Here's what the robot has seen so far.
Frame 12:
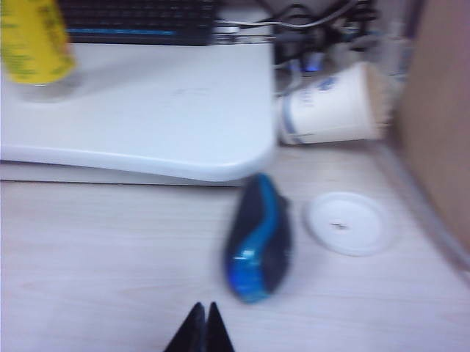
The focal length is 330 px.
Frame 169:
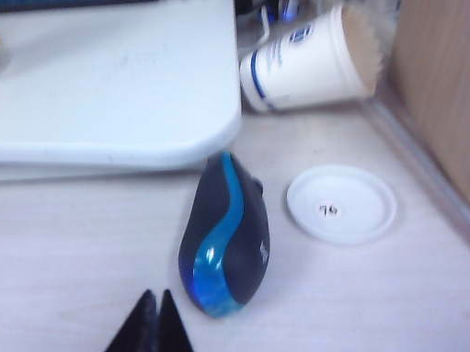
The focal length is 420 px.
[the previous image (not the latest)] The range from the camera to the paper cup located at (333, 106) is 0.308 m.
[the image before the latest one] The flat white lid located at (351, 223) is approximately 0.070 m in width.
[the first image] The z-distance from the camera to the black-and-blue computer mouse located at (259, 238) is 0.209 m.
